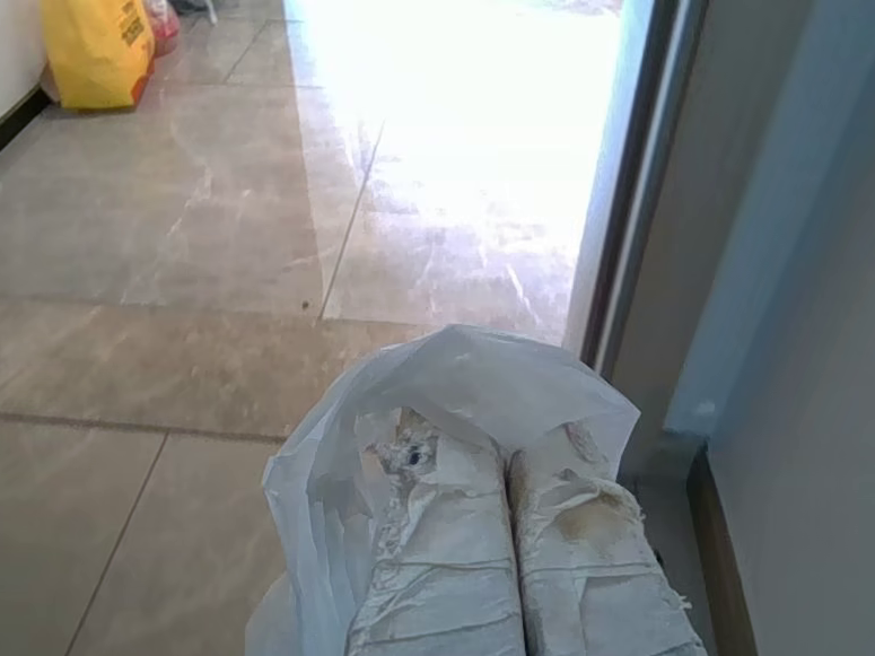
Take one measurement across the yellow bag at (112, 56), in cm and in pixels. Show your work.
True size: about 23.3 cm
Edges: (46, 56), (155, 56)
Apparent size = 155 - 46 = 109 px
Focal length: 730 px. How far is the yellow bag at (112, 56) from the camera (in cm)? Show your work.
Depth = focal length * true size / apparent size = 730 * 23.3 / 109 = 156.0 cm
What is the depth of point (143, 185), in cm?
142.1
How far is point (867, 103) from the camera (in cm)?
58.6
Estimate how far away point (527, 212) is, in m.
1.37
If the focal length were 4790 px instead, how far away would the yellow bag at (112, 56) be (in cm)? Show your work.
Depth = focal length * true size / apparent size = 4790 * 23.3 / 109 = 1023.9 cm
